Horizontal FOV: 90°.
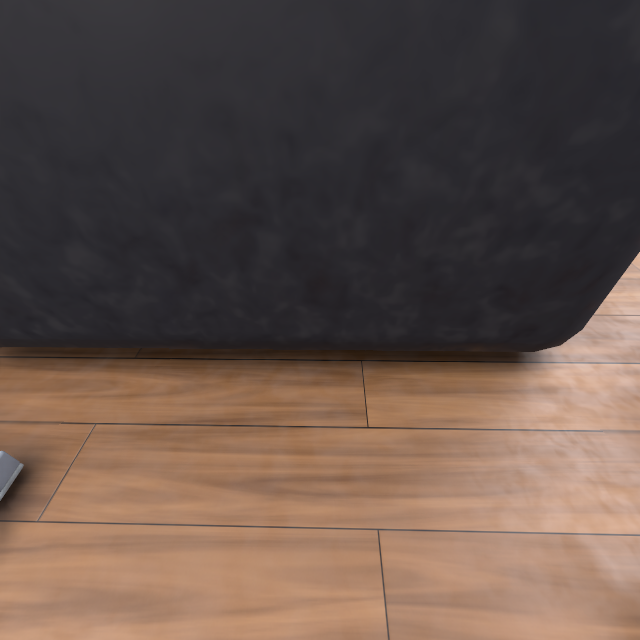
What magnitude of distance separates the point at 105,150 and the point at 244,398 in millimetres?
364

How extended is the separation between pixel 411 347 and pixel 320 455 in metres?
0.214

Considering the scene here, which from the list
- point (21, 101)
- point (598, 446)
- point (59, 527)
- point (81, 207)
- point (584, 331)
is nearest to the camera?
point (21, 101)

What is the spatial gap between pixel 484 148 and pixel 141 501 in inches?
21.81

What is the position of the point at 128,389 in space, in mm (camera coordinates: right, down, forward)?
(-315, 114, 527)

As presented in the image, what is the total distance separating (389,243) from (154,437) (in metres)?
0.422

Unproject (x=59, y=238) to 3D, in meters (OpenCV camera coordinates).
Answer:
(-0.311, -0.097, 0.382)

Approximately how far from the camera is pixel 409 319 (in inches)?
17.92

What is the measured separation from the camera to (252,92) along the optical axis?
282 mm

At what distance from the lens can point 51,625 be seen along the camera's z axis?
0.316m

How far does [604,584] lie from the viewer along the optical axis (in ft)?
1.101

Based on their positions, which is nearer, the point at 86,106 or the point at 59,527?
the point at 86,106

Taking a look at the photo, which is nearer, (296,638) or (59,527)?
(296,638)

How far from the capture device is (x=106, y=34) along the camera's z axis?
0.849ft

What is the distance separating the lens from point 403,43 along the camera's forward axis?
25.9 centimetres

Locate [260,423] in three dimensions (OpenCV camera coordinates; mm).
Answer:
(-89, 155, 479)

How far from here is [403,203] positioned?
1.132 feet

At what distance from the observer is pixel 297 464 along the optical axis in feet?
1.418

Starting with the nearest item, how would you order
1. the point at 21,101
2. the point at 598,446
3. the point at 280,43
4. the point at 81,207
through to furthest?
the point at 280,43
the point at 21,101
the point at 81,207
the point at 598,446

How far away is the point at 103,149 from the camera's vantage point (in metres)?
0.316

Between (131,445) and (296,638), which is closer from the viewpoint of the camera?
(296,638)

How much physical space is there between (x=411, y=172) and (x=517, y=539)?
0.424 metres

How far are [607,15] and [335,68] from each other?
0.687 ft
